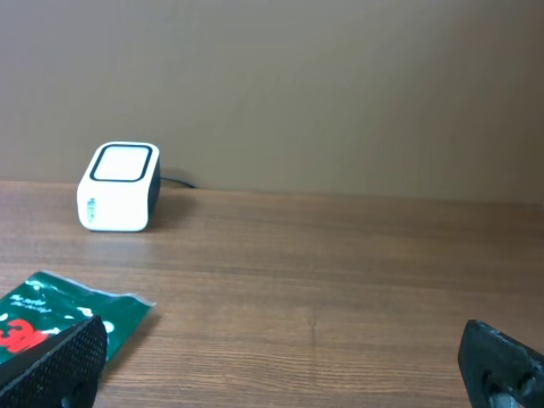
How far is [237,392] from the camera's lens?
0.286 metres

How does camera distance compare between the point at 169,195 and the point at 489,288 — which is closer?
the point at 489,288

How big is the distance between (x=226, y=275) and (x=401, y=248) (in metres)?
0.239

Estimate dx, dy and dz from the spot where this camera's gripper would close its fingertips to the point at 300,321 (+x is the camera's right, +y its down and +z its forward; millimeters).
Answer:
(26, 80, 264)

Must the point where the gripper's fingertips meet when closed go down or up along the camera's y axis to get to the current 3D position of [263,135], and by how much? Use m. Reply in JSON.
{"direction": "up", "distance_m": 0.146}

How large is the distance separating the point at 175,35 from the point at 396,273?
45.0cm

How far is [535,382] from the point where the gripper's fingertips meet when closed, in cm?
5.4

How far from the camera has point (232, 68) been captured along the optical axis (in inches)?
21.90

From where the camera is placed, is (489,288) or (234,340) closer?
(234,340)

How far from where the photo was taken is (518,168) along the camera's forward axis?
624 millimetres

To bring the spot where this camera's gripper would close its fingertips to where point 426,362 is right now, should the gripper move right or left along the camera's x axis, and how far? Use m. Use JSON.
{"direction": "right", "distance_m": 0.134}

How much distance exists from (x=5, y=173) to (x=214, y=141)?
14.10 inches

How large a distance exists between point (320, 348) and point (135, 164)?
1.133 ft

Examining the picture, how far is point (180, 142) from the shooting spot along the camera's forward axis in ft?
1.983

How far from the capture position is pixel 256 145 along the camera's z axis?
60.8 cm

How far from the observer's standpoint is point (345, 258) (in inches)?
18.13

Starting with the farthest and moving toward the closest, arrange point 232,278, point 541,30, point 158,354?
point 541,30
point 232,278
point 158,354

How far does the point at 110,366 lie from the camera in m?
0.302

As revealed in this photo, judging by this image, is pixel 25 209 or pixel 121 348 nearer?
pixel 121 348

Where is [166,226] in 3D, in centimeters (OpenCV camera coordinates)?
(-14.6, 3.1, 51.3)

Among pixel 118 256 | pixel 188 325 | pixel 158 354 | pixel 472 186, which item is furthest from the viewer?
pixel 472 186

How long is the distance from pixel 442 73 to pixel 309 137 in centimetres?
22.7

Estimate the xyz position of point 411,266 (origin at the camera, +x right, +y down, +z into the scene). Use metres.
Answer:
(0.175, 0.078, 0.452)

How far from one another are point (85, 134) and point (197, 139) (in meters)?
0.180

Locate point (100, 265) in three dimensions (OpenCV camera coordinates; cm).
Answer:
(-19.6, 7.1, 42.5)

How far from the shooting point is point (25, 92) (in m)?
0.569

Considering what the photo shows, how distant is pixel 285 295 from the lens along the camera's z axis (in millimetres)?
394
